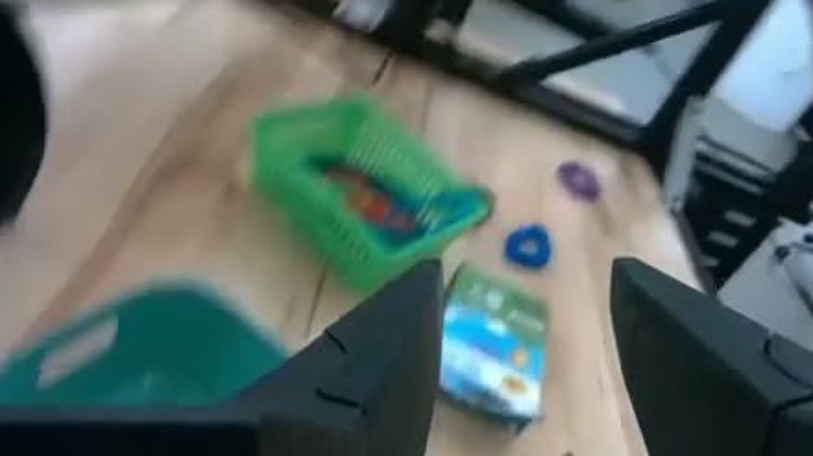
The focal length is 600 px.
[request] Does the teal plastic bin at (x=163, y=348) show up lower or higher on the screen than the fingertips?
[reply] lower
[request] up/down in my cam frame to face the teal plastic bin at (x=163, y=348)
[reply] down
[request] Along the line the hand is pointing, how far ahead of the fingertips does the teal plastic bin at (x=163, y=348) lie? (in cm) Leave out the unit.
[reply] 14.1
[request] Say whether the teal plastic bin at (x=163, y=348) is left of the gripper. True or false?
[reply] true
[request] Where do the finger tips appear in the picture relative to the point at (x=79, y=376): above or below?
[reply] above
